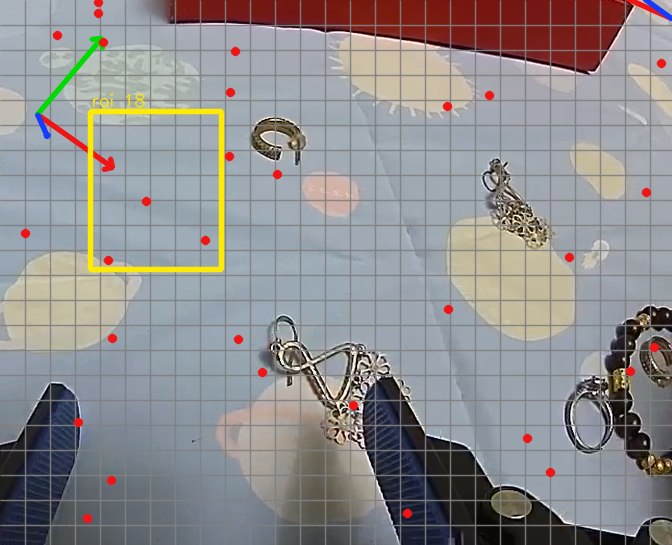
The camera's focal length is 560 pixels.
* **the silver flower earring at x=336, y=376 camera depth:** 15.4 centimeters
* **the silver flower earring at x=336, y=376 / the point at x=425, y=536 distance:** 7.1 centimeters
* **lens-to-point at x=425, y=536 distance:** 8.6 centimeters
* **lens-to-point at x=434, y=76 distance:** 24.5 centimeters
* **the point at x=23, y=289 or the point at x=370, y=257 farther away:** the point at x=370, y=257
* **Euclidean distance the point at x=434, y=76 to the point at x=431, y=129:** 3.8 centimeters
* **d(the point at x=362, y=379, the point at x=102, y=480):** 7.4 centimeters
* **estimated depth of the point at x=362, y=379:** 15.5 centimeters
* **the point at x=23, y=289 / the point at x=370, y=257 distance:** 10.5 centimeters
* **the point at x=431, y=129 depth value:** 22.3 centimeters
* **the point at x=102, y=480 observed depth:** 12.1 centimeters
